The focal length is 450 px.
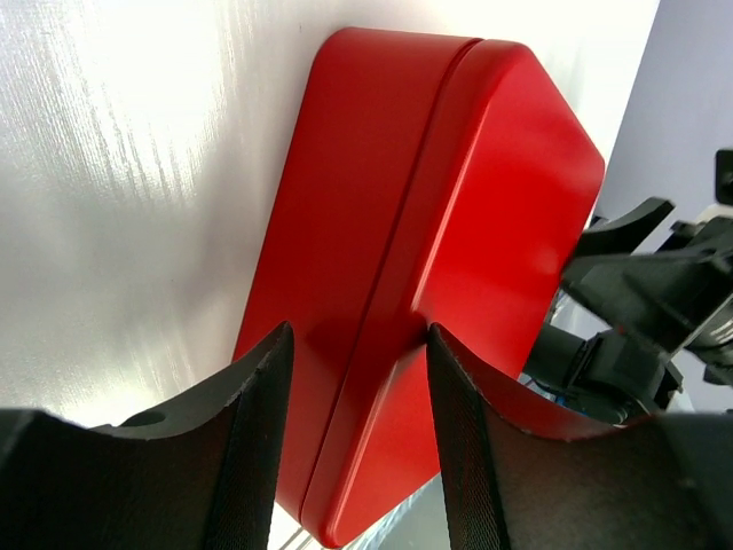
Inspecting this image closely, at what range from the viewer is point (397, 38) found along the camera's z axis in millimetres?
138

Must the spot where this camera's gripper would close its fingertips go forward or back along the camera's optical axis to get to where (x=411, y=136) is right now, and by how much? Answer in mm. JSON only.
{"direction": "back", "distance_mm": 21}

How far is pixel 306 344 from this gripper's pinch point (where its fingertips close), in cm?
1.8

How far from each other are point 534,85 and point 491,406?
10.8 cm

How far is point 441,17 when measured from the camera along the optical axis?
0.652ft

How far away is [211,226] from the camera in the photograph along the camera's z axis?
14.6 cm

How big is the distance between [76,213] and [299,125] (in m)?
0.075

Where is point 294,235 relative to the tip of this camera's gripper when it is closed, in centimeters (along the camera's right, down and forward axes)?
(-2.2, -3.3, 0.5)

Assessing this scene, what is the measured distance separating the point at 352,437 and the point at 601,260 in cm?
19.6

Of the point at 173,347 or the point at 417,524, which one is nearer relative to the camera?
the point at 173,347

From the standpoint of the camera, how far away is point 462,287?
0.155m

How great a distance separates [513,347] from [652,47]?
54.7 centimetres

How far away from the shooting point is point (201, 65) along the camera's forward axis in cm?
12.4

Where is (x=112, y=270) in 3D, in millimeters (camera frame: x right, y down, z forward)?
(-72, -2, 126)

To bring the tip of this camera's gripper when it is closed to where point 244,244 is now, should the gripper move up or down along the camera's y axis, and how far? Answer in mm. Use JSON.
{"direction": "up", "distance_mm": 30}

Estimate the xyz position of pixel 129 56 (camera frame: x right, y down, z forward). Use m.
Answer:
(-0.058, -0.054, 0.109)

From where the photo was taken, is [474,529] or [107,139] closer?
[474,529]

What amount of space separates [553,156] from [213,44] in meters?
0.131

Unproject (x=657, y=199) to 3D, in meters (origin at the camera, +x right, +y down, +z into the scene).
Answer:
(0.222, -0.059, 0.341)

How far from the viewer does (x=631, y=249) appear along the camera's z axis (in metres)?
0.339

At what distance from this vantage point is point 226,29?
126 mm

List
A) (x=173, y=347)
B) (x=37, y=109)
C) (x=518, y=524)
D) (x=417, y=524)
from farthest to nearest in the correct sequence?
(x=417, y=524), (x=173, y=347), (x=37, y=109), (x=518, y=524)

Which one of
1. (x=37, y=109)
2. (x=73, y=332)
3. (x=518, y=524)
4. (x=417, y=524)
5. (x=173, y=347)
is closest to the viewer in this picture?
(x=518, y=524)

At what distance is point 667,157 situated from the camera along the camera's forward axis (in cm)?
61.5

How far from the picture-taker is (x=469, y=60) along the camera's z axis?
0.123 metres

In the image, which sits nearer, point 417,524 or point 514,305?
point 514,305

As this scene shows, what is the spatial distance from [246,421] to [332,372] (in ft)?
0.202
